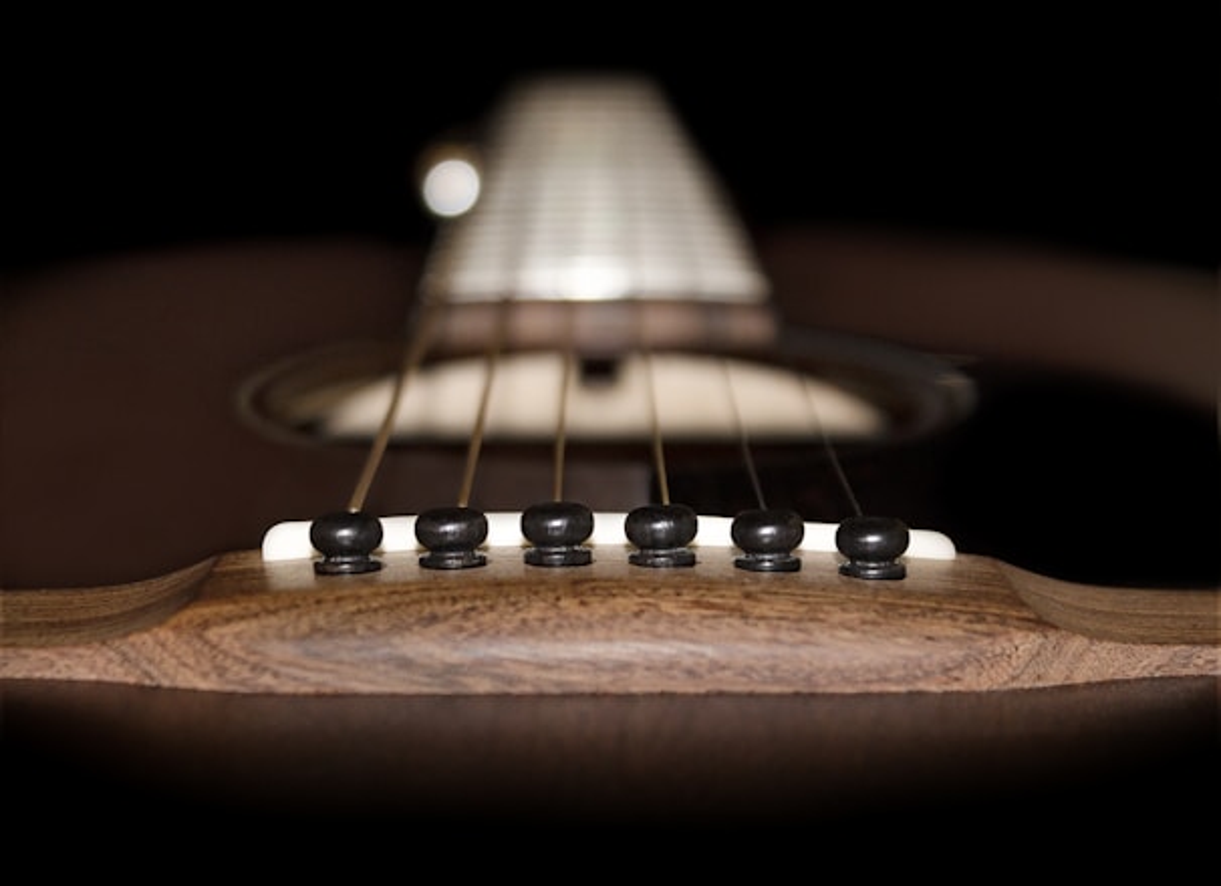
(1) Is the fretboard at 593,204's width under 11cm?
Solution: yes
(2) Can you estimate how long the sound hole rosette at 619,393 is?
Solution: 11.7cm
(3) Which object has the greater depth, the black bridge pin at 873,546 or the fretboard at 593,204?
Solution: the fretboard
